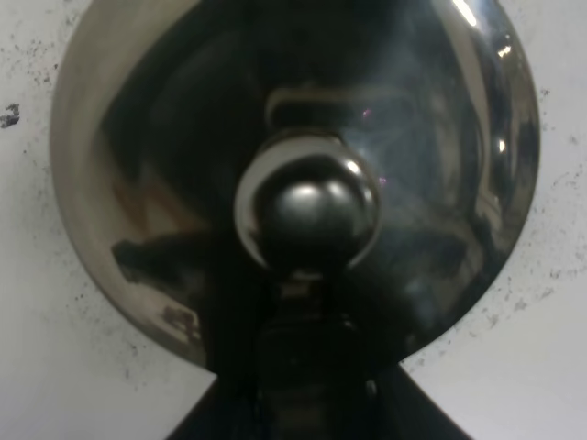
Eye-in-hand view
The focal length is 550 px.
- spatial distance pixel <145, 388> to pixel <88, 360> (centimetres): 2.0
- pixel <88, 360> z-depth (centimetres): 17.7
- pixel <491, 400> depth (from camera) (centimetres): 17.1
- sensor-to-pixel <188, 401> distance (centimetres): 17.5
- depth at pixel <145, 388> (centimetres): 17.6
- measured depth of pixel <64, 390> (centimetres): 17.7
- pixel <83, 382> camera range (centimetres): 17.7
